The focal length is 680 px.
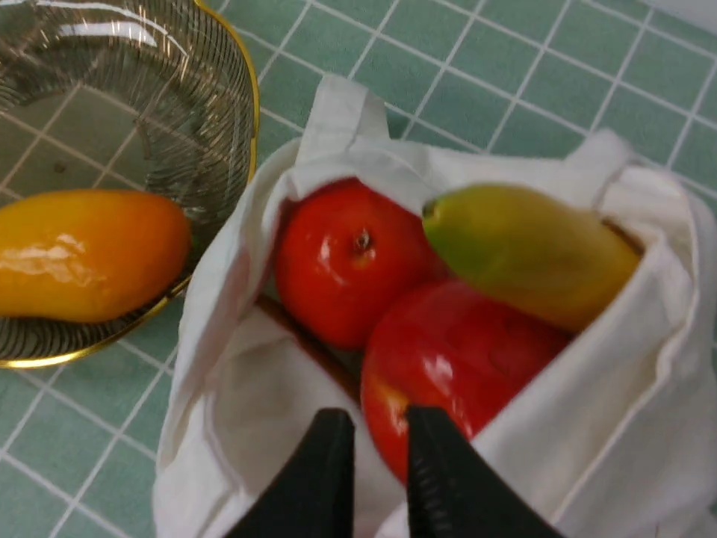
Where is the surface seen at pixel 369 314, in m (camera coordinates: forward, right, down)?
(0.277, 0.004, 0.019)

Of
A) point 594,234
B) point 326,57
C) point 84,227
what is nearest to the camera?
point 594,234

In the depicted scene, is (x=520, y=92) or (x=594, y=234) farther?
(x=520, y=92)

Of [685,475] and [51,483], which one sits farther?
[51,483]

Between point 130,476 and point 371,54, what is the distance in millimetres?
276

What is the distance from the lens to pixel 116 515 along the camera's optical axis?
333 mm

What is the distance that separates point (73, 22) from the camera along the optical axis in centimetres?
38.0

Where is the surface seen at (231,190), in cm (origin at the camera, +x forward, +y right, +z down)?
(35.3, -6.6, -4.1)

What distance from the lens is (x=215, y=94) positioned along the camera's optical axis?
1.209 feet

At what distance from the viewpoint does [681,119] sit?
0.425 m

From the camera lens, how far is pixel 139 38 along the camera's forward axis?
37.8 cm

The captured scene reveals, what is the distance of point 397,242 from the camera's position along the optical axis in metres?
0.274

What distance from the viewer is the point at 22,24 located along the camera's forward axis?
15.08 inches

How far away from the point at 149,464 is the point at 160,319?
0.074m

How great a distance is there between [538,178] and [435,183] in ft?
0.140

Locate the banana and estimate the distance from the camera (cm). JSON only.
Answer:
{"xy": [528, 251], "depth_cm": 20.7}

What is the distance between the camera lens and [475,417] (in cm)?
22.0

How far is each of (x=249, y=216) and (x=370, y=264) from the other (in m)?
0.058
